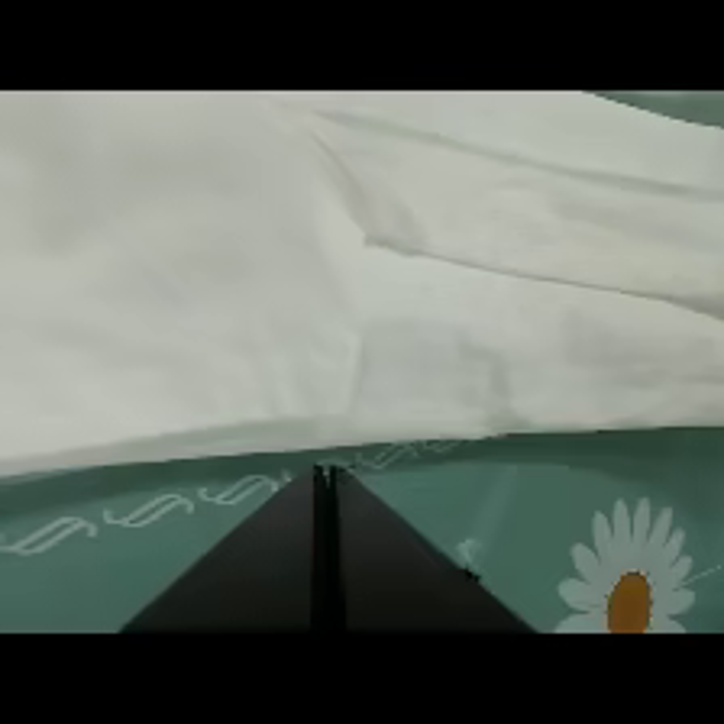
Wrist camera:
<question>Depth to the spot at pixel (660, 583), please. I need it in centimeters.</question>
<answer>About 44.0 cm from the camera.</answer>
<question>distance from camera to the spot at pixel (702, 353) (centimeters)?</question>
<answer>It's roughly 45.7 cm from the lens.</answer>
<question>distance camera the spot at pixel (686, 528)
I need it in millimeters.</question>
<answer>Somewhere near 453 mm.</answer>
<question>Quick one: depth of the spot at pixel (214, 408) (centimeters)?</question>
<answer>The spot at pixel (214, 408) sits about 28.4 cm away.</answer>
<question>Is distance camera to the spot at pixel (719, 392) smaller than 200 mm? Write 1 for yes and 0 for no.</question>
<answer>0</answer>
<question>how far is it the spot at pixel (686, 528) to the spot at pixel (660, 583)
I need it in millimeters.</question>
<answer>Just about 38 mm.</answer>
